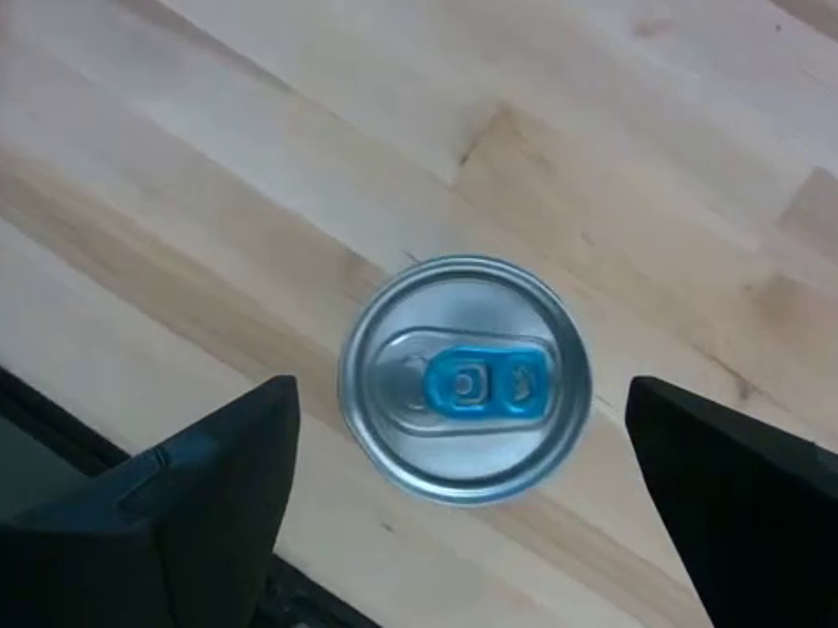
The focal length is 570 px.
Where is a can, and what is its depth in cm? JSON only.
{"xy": [465, 367], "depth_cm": 11.7}
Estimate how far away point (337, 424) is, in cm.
26.1
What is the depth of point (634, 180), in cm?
23.9
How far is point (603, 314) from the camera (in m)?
0.245
